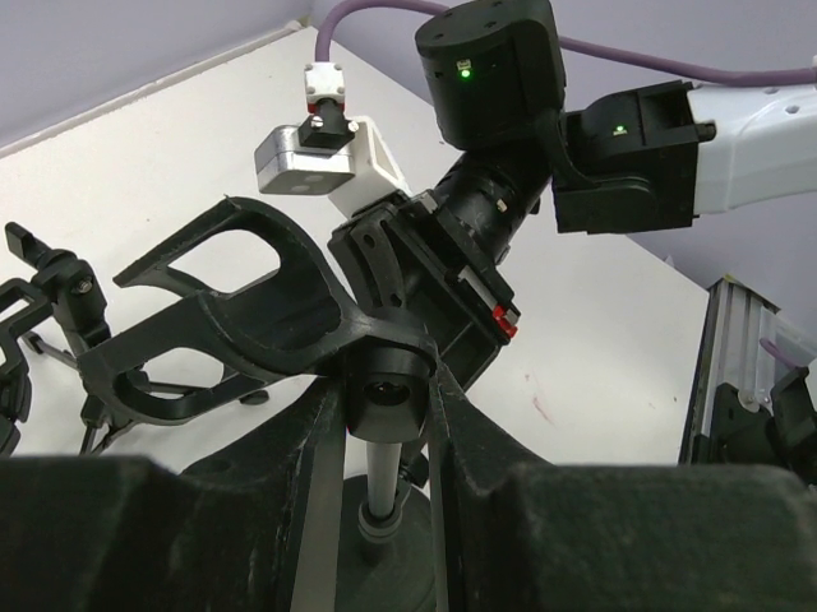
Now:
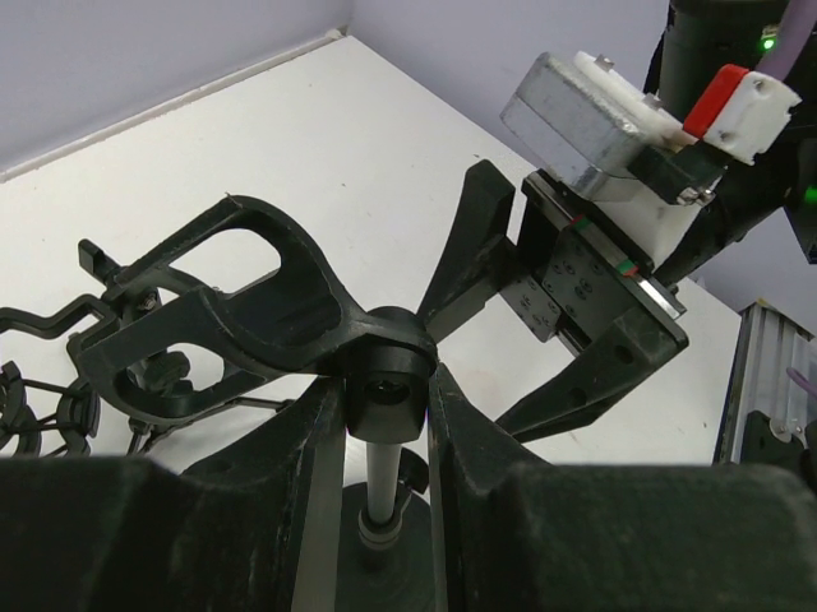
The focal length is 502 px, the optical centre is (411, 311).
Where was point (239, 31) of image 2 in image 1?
[194, 22]
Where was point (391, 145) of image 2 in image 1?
hidden
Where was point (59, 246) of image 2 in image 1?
hidden
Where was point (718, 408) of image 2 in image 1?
[687, 382]
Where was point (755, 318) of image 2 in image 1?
[722, 293]
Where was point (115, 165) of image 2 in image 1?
[68, 160]
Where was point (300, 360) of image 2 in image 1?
on the gripper
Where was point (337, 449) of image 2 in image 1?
on the gripper
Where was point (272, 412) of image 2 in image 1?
[237, 403]
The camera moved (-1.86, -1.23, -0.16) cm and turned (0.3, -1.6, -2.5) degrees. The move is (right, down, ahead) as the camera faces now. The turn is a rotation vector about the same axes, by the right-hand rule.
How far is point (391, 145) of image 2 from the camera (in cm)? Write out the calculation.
Same point in image 1: hidden, so can't triangulate
Estimated depth ≈ 64.2 cm
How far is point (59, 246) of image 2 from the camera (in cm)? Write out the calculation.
Same point in image 1: hidden, so can't triangulate
Estimated depth ≈ 42.5 cm
